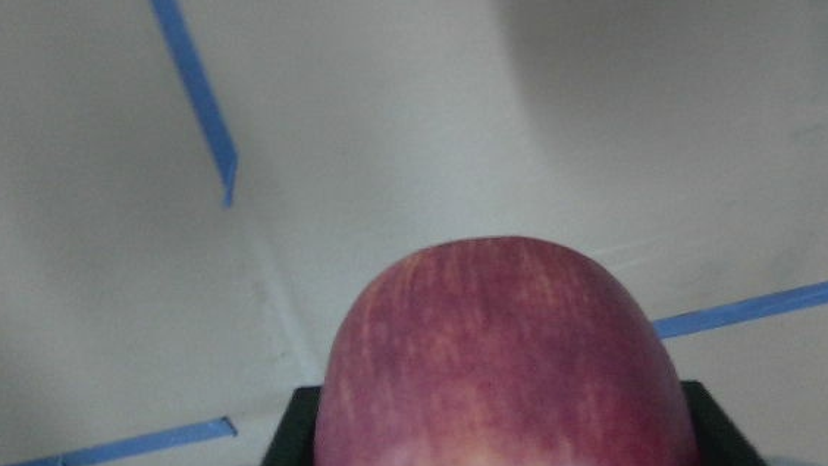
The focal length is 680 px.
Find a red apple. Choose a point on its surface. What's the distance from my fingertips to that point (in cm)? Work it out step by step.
Where the fingertips would meet: at (495, 412), depth ≈ 16.0 cm
Red apple: at (502, 384), depth ≈ 10.7 cm
Forward = object depth - fingertip depth = 10.7 - 16.0 = -5.3 cm
Right of the fingertips ≈ -0.3 cm
Down from the fingertips ≈ -2.4 cm
Straight-line distance = sqrt(forward^2 + right^2 + down^2) = sqrt((-5.3)^2 + (-0.3)^2 + (-2.4)^2) = 5.8 cm
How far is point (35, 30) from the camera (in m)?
0.249
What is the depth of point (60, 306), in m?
0.292
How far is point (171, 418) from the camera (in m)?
0.309
